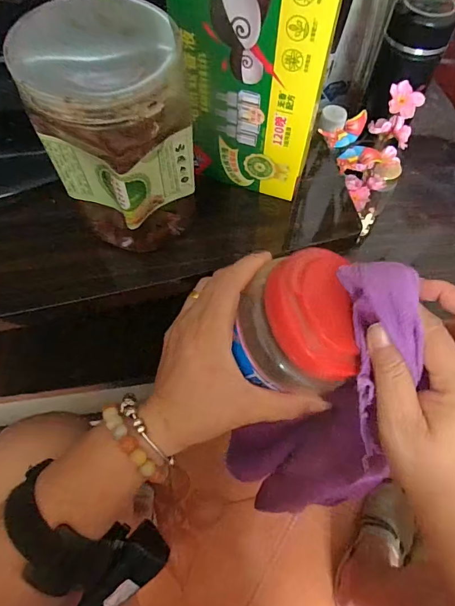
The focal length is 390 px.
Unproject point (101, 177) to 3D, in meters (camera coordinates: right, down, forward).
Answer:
(-0.089, -0.088, 0.272)

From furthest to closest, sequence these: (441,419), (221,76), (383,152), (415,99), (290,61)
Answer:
(383,152)
(415,99)
(221,76)
(290,61)
(441,419)

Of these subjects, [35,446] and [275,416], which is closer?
[275,416]

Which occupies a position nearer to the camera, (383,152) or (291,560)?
(383,152)

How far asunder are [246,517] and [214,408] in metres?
0.522

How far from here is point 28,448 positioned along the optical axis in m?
0.348

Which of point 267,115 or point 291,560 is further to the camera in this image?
point 291,560

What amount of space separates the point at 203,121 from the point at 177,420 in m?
0.229

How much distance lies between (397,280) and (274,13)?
172mm

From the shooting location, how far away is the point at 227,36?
243 mm

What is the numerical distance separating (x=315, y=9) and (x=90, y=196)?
196mm

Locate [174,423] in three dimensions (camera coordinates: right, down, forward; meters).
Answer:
(-0.034, 0.078, 0.255)

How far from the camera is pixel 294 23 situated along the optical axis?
222 mm

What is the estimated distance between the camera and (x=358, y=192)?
1.482 ft

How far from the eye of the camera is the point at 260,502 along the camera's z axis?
0.513 meters

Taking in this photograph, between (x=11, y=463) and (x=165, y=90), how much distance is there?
12.70 inches

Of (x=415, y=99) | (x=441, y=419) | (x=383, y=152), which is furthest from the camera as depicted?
(x=383, y=152)

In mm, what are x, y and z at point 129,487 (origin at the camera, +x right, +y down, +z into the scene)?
(-62, 117, 251)

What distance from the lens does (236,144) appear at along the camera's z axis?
31.7cm

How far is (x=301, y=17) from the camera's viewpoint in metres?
0.218

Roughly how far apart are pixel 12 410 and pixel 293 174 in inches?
15.76

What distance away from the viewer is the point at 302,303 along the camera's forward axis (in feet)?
0.754

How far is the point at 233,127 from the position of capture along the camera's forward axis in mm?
303
